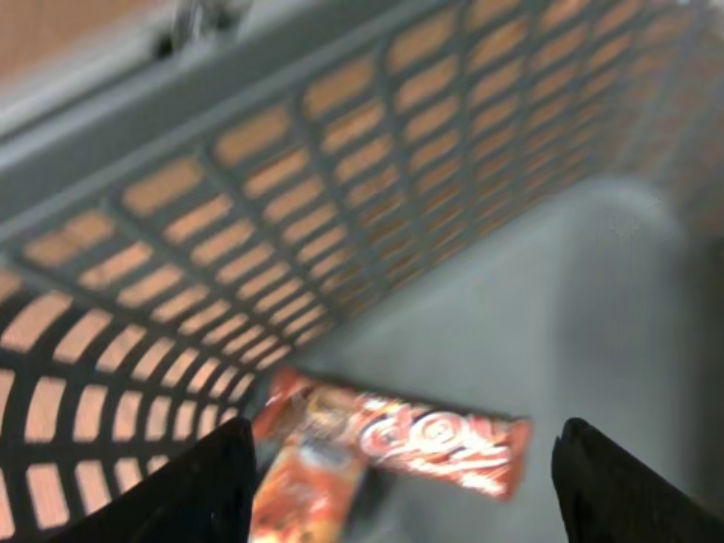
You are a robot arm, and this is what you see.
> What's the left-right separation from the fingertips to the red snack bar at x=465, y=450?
right 0.039 metres
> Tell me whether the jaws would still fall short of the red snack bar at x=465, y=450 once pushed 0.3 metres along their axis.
nope
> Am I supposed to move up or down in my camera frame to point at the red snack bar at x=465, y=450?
down
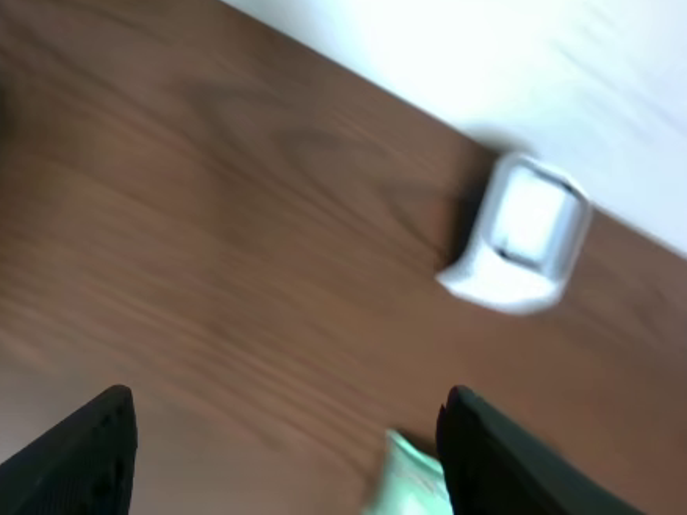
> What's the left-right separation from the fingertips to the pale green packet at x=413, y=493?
right 0.102 metres
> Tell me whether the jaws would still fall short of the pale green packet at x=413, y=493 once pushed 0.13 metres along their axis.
yep
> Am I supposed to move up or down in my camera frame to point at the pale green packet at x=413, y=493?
down
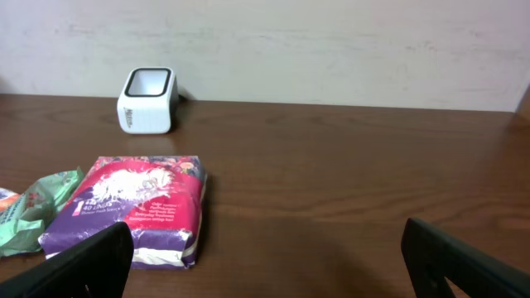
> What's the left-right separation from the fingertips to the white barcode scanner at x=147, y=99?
left 0.196 metres
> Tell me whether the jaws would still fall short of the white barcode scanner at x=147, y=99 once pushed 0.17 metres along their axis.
yep
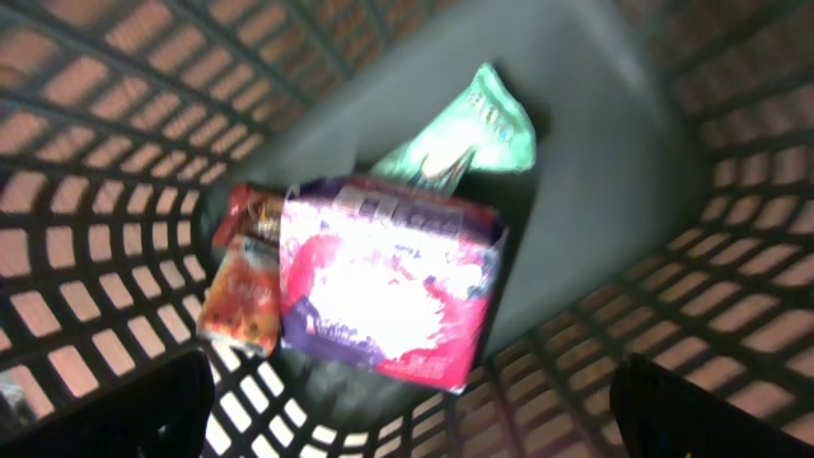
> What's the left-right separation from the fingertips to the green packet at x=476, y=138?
right 0.043 metres
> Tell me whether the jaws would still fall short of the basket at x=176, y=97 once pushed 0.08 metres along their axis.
yep
